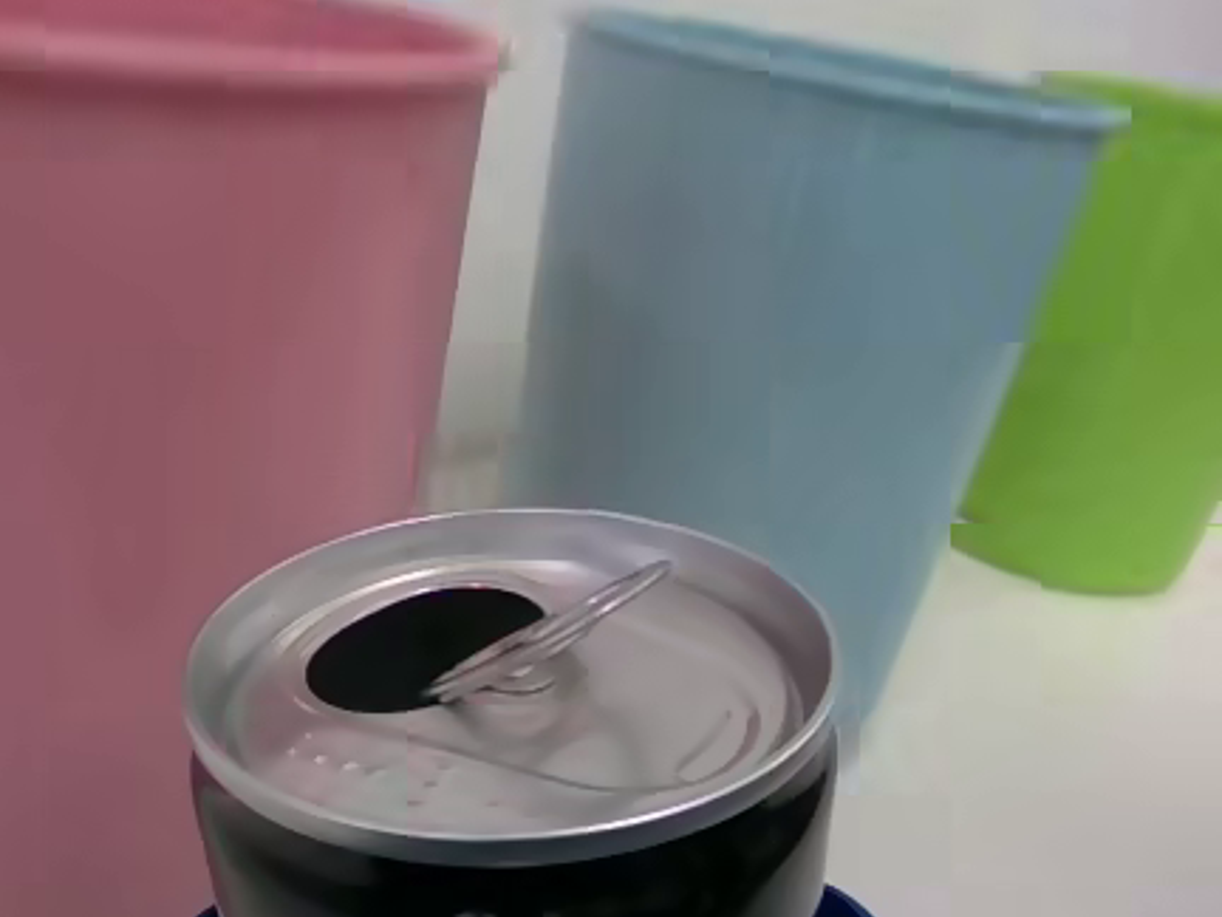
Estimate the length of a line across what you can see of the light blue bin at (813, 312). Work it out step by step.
True size ~ 14.5 cm
Edges: (544, 231), (992, 421)
Apparent size = sqrt((992 - 544)**2 + (421 - 231)**2) = 487 px
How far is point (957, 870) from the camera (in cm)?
35.0
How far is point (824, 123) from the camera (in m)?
0.266
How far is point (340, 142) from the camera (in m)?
0.143
